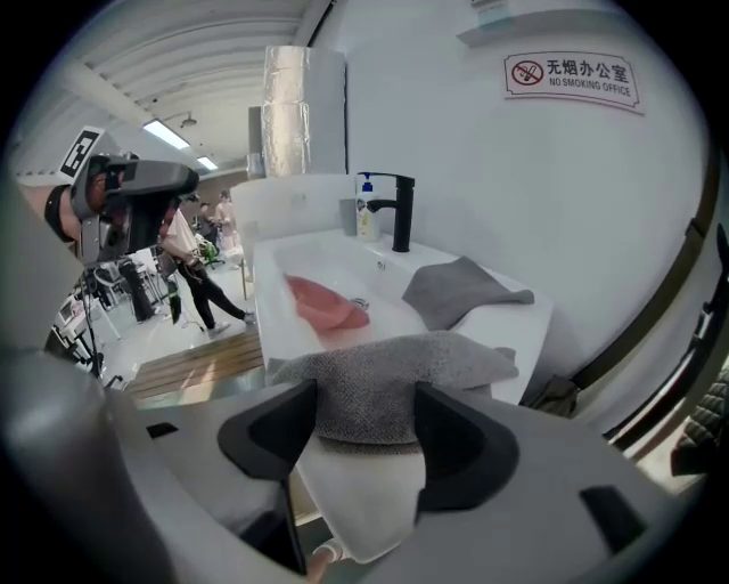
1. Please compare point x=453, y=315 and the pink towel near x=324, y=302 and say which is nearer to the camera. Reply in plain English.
Between point x=453, y=315 and the pink towel near x=324, y=302, the one closer to the camera is point x=453, y=315.
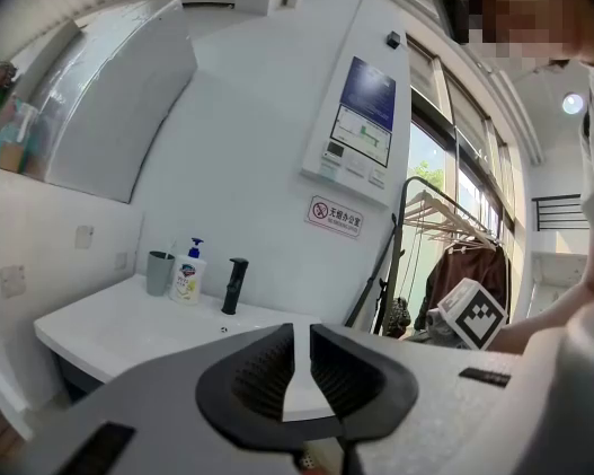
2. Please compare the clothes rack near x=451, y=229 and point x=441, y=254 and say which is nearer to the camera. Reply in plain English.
Between the clothes rack near x=451, y=229 and point x=441, y=254, the one closer to the camera is the clothes rack near x=451, y=229.
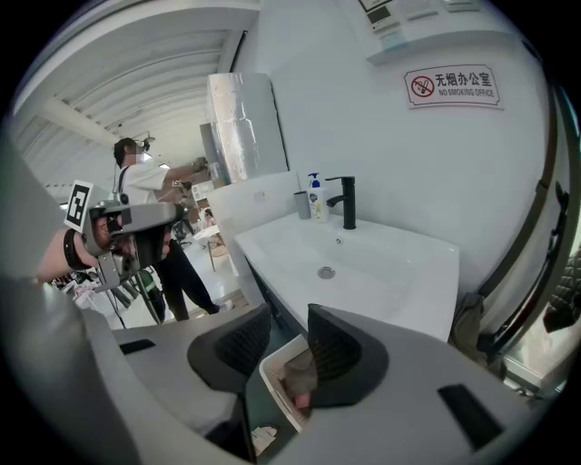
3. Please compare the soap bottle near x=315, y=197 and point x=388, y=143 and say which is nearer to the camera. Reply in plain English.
Between the soap bottle near x=315, y=197 and point x=388, y=143, the one closer to the camera is point x=388, y=143.
